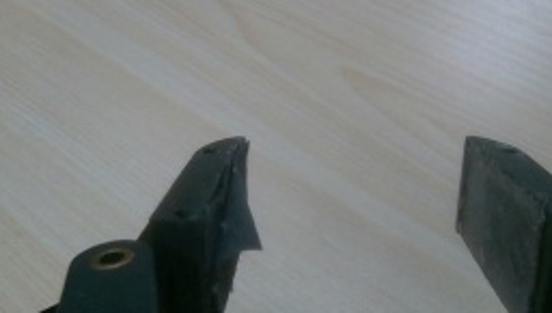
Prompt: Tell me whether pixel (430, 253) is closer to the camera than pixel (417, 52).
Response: Yes.

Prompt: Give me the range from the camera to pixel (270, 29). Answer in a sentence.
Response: Seen from the camera, pixel (270, 29) lies at a depth of 29.8 cm.

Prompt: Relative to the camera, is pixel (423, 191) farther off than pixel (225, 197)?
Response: Yes.

